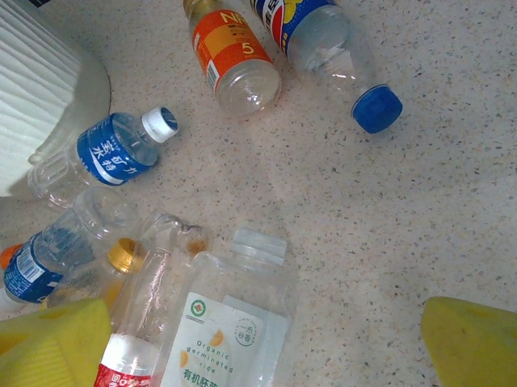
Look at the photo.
**Question:** If the blue-labelled bottle at [99, 217] slid straight away from the gripper, which way would it move across this image, right or left?
**Answer:** left

**Question:** Which direction, left or right, would you tug the blue-labelled bottle at [99, 217] to get it nearer the middle of the image?
**Answer:** right

**Question:** With a dark bar growing down from the image's top, would the blue-capped bottle at [117, 149] stay uncovered longer than the blue-labelled bottle at [99, 217]?
**Answer:** no

